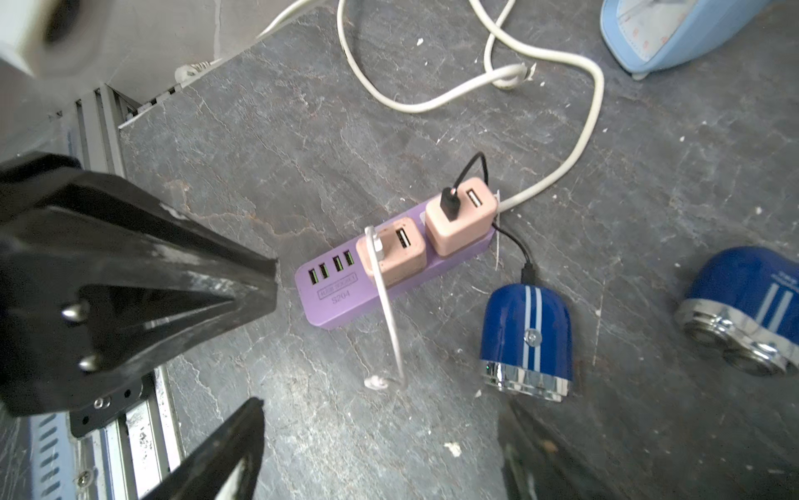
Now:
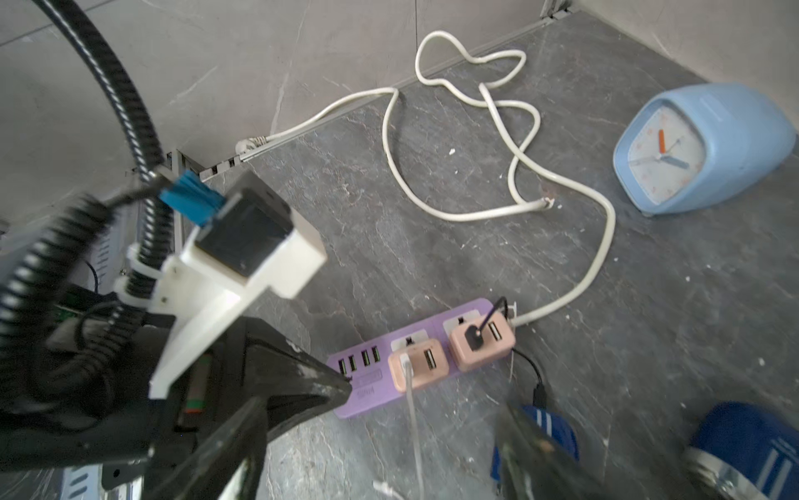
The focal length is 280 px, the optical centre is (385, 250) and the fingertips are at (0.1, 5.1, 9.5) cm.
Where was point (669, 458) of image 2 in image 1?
[663, 317]
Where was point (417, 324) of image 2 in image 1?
[391, 219]
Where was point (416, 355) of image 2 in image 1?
[386, 235]
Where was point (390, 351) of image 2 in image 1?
[358, 240]
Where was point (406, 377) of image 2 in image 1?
[375, 257]
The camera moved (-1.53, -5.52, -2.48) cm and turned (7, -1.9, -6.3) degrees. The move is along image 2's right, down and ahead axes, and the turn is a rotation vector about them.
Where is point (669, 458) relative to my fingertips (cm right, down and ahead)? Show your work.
In image 1: (663, 317)
Lens distortion: small, but non-square pixels can throw off triangulation
Depth by eye ≈ 21.0 cm
Right of the camera ≈ 21.4 cm
Down from the camera ≈ 14.5 cm
Offset = (right, down, depth) - fingertips = (21.4, 14.5, 21.0) - (0.1, 5.1, 9.5) = (21.3, 9.4, 11.5) cm
Between the fingers? no
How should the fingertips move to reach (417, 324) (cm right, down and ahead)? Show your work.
In image 1: (391, 219)
Lens distortion: small, but non-square pixels can throw off triangulation
Depth by eye ≈ 24.9 cm
Right of the camera ≈ 2.9 cm
Down from the camera ≈ 6.1 cm
Offset = (right, down, depth) - fingertips = (2.9, 6.1, 24.9) - (0.1, 5.1, 9.5) = (2.8, 1.0, 15.4) cm
Between the fingers? no
